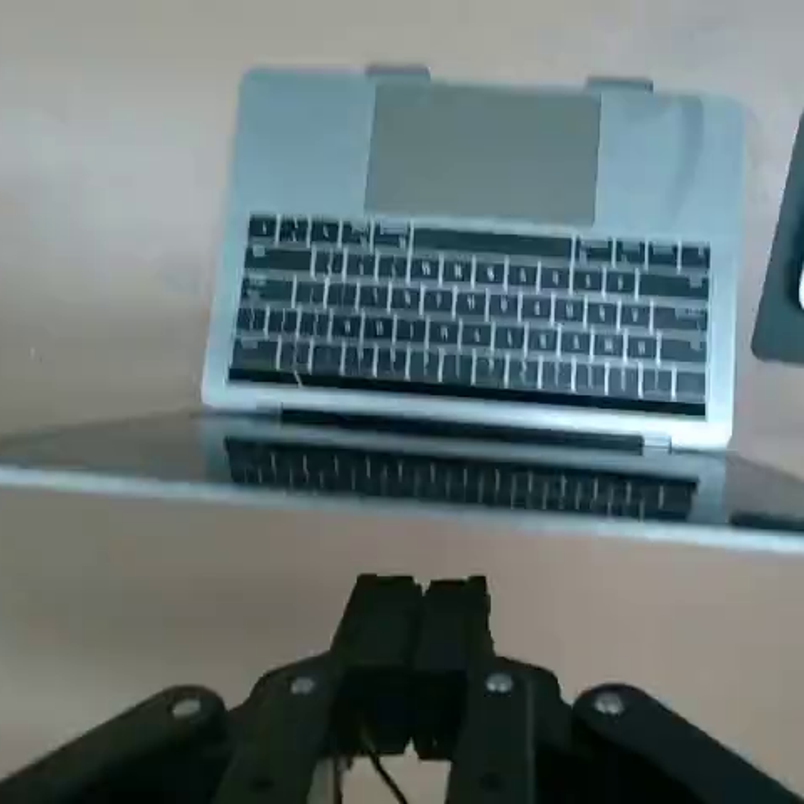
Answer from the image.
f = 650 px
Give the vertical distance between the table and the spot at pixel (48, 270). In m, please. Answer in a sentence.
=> It's 0.000 metres up.
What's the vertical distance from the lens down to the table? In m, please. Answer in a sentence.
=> It's 0.445 metres up.
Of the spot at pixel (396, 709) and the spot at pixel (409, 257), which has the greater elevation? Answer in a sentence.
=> The spot at pixel (396, 709) is higher.
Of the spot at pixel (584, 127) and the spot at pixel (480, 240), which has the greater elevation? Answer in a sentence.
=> It's the spot at pixel (480, 240).
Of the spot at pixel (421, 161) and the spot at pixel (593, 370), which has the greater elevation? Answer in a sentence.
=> It's the spot at pixel (593, 370).
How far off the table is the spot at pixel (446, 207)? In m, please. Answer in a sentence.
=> Its height is 0.048 metres.
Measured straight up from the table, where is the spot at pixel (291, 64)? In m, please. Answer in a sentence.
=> Its height is 0.000 metres.
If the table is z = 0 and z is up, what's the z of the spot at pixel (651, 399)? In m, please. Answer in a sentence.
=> Its height is 0.083 metres.
